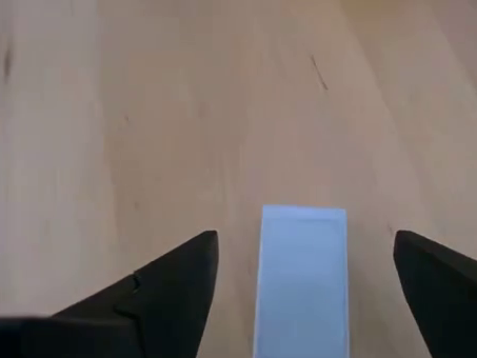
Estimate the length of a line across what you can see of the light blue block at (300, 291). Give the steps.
Actual size ≈ 3.3 cm
Opposite edges: (257, 291), (346, 291)
Apparent size = 346 - 257 = 89 px
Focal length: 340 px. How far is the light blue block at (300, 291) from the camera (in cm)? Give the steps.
Depth = focal length × actual size / apparent size = 340 × 3.3 / 89 = 12.6 cm
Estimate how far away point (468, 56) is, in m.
0.178
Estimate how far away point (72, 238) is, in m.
0.151
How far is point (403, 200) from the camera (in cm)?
15.2
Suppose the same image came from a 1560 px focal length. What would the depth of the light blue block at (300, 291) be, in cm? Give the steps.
Depth = focal length × actual size / apparent size = 1560 × 3.3 / 89 = 57.8 cm
